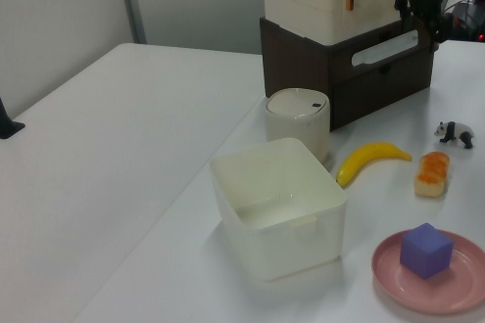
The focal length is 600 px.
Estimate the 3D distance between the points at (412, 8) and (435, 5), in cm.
6.2
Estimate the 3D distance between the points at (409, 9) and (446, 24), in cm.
9.6
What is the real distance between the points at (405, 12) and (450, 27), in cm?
11.5
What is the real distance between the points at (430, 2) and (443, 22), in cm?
4.7
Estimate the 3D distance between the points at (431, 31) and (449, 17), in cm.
5.4
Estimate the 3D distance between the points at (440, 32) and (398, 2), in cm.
13.0
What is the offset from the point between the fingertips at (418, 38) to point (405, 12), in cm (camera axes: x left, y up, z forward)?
3.6, 5.0, -2.6
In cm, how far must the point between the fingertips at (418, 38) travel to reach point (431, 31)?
7.0
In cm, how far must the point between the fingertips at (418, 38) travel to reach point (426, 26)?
7.3
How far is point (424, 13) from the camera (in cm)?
122.6
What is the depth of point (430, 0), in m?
1.184
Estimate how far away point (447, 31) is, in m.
1.232
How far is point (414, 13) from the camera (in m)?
1.262
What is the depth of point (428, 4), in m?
1.192
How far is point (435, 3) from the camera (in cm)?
119.3
